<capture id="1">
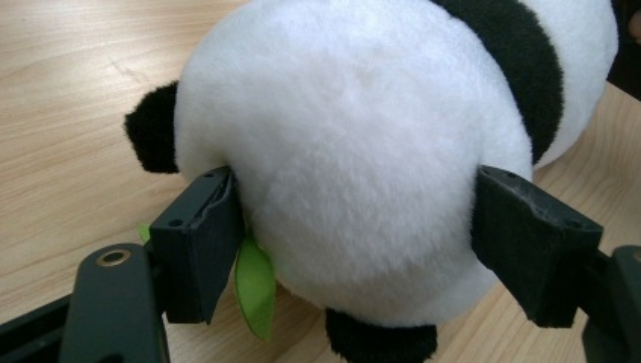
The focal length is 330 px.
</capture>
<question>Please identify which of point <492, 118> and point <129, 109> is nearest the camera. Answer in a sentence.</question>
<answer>That's point <492, 118>.</answer>
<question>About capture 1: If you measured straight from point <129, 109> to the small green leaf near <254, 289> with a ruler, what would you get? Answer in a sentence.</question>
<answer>My estimate is 15.9 cm.</answer>
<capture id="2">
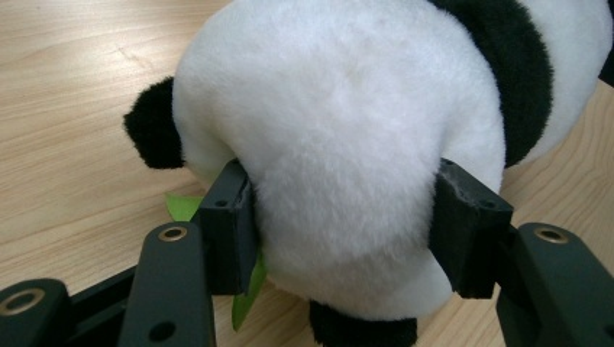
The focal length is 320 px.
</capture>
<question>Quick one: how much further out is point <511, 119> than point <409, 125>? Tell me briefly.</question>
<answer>By about 3.5 cm.</answer>
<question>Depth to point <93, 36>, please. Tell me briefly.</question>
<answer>21.7 cm, roughly.</answer>
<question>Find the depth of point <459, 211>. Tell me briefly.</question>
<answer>Maybe 6.9 cm.</answer>
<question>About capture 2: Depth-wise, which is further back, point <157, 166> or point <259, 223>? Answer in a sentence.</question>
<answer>Point <157, 166>, it's more distant.</answer>
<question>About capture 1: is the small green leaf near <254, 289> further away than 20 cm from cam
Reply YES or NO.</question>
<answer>NO</answer>
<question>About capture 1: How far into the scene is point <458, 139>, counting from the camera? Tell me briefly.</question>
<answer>Somewhere near 8.0 cm.</answer>
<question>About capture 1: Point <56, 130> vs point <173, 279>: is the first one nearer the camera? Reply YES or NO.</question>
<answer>NO</answer>
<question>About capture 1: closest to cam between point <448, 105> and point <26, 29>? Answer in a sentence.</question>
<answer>It's point <448, 105>.</answer>
